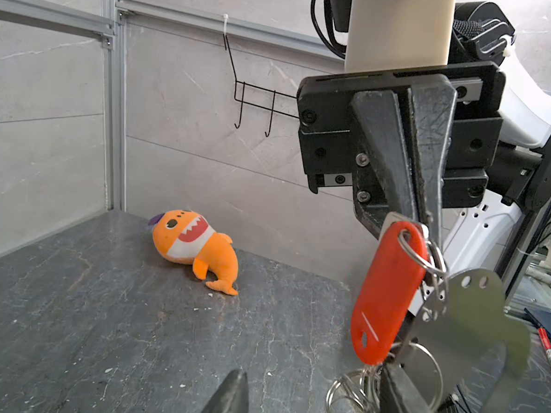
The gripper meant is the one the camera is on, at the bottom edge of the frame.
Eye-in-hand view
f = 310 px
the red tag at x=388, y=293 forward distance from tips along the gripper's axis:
0.018 m
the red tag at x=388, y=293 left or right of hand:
right
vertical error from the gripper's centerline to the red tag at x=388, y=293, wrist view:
up by 0.019 m
